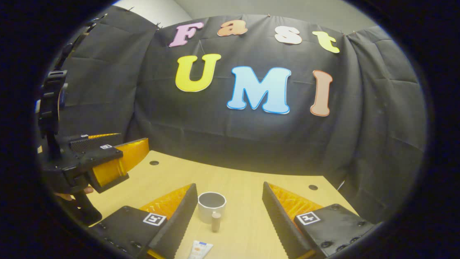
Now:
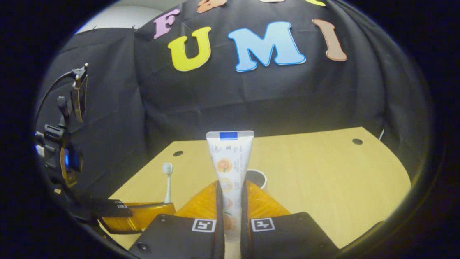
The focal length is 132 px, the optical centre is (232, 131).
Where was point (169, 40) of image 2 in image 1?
[182, 54]
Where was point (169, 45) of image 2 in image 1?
[179, 59]
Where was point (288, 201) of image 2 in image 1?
[238, 223]
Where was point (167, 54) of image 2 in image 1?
[173, 67]
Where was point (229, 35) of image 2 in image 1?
[233, 70]
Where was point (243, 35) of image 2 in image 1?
[244, 74]
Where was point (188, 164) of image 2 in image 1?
[160, 174]
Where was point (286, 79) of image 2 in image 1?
[266, 124]
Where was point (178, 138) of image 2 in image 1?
[157, 149]
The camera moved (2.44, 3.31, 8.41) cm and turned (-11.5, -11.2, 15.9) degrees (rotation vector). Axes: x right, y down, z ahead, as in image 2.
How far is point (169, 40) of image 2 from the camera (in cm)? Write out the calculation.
Match in image 1: (182, 54)
Lens distortion: too large to triangulate
Depth by eye ≈ 60.1 cm
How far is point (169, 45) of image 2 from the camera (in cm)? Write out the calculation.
Match in image 1: (179, 59)
Lens distortion: too large to triangulate
Depth by eye ≈ 61.5 cm
